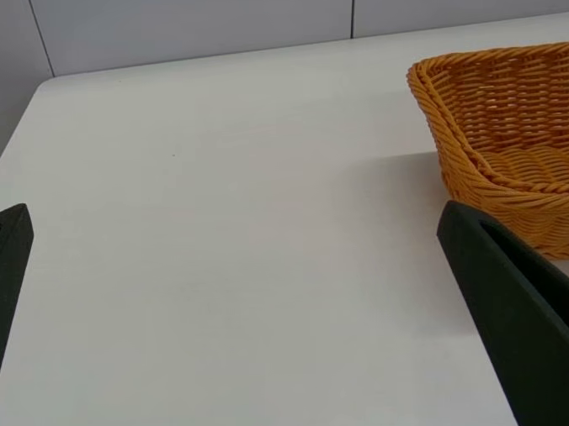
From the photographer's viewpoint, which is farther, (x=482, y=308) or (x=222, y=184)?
(x=222, y=184)

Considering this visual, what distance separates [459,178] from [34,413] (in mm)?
309

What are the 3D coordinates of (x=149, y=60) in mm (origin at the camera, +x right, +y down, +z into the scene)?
(-184, -206, 725)

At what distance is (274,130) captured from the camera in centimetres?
57.0

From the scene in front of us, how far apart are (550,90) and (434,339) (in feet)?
0.816

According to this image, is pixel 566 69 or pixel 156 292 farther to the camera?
pixel 566 69

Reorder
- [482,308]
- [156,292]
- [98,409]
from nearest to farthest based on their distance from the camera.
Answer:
1. [482,308]
2. [98,409]
3. [156,292]

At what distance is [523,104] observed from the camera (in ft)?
1.597

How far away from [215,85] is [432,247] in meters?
0.353

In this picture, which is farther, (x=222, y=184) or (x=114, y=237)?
(x=222, y=184)

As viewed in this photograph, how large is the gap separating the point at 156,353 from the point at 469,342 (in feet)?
0.656

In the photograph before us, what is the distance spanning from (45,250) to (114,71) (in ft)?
1.180

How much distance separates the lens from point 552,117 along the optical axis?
493 millimetres

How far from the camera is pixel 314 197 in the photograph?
1.573ft

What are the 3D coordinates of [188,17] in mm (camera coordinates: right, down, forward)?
(-125, -251, 699)

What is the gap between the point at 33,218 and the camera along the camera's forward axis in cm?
46.2

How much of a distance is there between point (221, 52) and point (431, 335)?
19.89 inches

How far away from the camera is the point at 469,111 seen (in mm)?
484

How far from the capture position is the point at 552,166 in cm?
48.3

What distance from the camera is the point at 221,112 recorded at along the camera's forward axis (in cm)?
60.5

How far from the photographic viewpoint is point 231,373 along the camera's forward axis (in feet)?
1.109

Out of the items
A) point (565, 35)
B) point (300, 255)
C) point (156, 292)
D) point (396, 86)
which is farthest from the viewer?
point (565, 35)

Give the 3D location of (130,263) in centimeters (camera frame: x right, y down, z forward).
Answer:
(-12.3, 4.0, 41.8)
